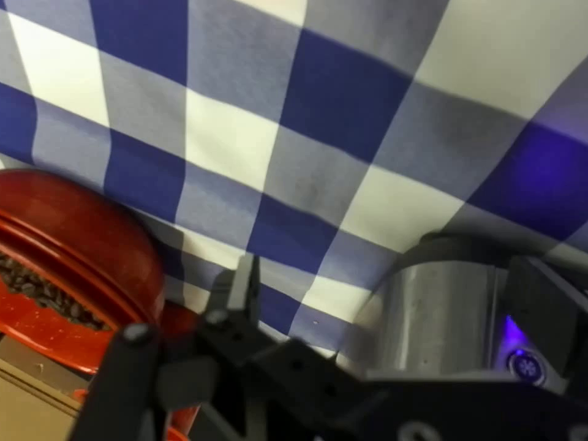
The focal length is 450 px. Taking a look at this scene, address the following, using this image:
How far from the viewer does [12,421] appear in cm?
75.2

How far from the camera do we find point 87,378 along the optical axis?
755 millimetres

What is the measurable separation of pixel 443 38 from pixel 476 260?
0.08 m

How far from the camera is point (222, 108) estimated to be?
18.6cm

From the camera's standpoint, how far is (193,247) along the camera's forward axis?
274 mm

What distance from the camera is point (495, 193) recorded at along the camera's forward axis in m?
0.17

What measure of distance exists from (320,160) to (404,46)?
6.0 cm

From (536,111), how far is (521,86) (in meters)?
0.01

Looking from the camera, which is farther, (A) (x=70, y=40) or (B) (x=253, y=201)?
(B) (x=253, y=201)

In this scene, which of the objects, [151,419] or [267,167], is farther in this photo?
[267,167]

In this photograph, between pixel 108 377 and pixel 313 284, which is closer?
pixel 108 377

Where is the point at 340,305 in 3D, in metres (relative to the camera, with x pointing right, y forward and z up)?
(0.028, 0.269, -0.051)

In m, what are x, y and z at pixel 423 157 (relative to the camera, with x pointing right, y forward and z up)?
(0.049, 0.169, 0.024)

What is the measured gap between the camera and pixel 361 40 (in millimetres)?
144

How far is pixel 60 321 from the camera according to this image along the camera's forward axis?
325 mm

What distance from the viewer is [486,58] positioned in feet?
0.44

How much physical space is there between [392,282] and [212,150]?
10.0 centimetres
